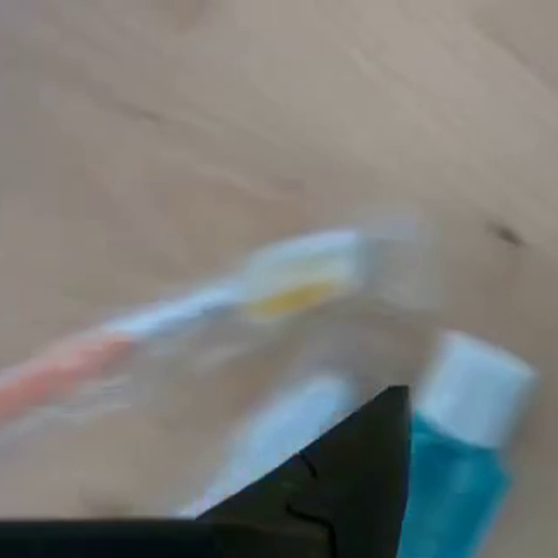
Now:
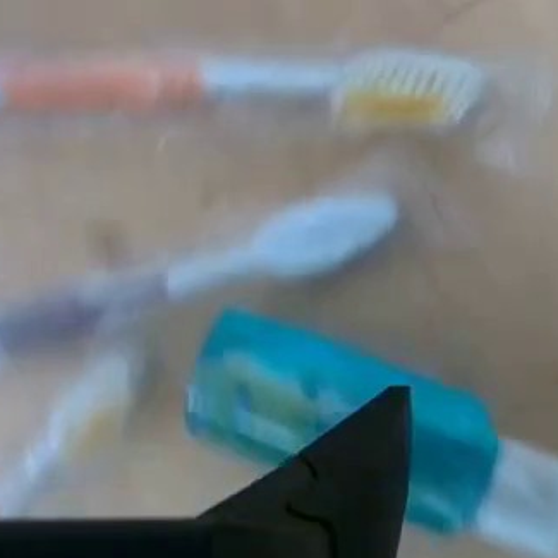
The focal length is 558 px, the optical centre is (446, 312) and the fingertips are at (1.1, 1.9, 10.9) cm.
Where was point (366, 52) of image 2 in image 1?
[252, 258]
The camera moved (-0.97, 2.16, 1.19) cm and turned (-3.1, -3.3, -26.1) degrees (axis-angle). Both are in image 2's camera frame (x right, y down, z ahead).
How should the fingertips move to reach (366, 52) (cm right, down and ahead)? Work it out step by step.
Match in image 1: (252, 258)
Lens distortion: small
Without the rotation = (252, 258) rotated by (3.1, 3.3, 26.1) degrees = (334, 157)
Parallax in y = 157 − 52 = 105 px
Pixels from centre = 157 − 312 = -155 px
Depth = (focal length × move down − pixels from centre × move ahead) ÷ parallax = (558 × 2.16 − (-155) × 1.19) ÷ 105 = (1205.28 − (-184.45)) ÷ 105 = 1389.73 ÷ 105 = 13.2 cm
Right of the camera = (x − centre x) × depth ÷ focal length = (366 − 446) × 13.2 ÷ 558 = -1.9 cm
Down from the camera = (y − centre y) × depth ÷ focal length = (52 − 312) × 13.2 ÷ 558 = -6.2 cm
From the fingertips = (right, down, depth) − fingertips = (-1.9, -6.2, 13.2) − (1.1, 1.9, 10.9) = (-3.0, -8.1, 2.3) cm
Would the fingertips close on that exact spot? no
